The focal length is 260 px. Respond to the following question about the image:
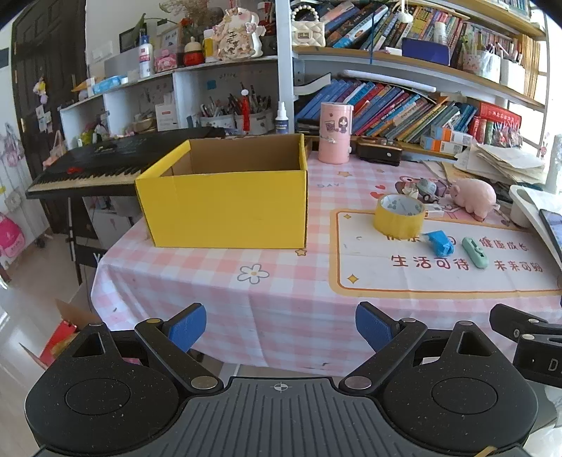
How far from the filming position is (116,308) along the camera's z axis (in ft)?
1.327

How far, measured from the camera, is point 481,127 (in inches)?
25.85

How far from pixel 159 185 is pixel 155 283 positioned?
0.136 meters

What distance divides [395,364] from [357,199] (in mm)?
455

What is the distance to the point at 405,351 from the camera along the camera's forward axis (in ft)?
0.238

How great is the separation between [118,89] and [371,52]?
1.006 meters

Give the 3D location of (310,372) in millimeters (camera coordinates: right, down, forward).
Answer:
(45, 212, 392)

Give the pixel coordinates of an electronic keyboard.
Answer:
(105, 162)

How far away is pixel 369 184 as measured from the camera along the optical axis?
556 millimetres

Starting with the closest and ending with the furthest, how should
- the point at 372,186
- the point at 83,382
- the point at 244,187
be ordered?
the point at 83,382 → the point at 244,187 → the point at 372,186

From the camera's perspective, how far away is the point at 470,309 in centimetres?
26.2

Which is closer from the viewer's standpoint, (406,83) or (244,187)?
(244,187)

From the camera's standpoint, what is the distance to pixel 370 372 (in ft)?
0.209

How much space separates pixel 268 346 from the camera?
366mm

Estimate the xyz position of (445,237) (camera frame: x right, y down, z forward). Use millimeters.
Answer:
(249, -8, 345)

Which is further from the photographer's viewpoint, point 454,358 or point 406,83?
point 406,83

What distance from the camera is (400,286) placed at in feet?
0.997

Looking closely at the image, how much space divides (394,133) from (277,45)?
0.458m
